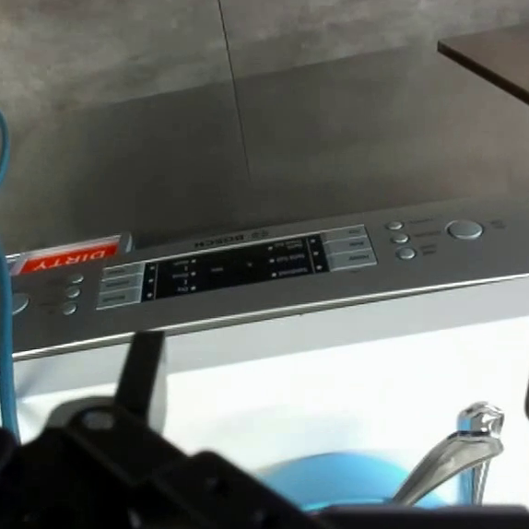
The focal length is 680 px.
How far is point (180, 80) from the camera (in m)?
1.167
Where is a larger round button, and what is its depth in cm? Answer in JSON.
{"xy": [464, 229], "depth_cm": 42.6}
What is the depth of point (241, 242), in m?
0.462
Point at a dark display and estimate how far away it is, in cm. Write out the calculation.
Location: (292, 257)
Edges: (143, 282), (324, 252)
Size in pixels = √((324 - 143)² + (282 - 252)²) = 183 px
Physical size ≈ 12.0 cm
Depth = focal length · physical size / size in pixels = 680 · 12.0 / 183 = 44.6 cm
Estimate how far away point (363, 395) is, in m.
0.369
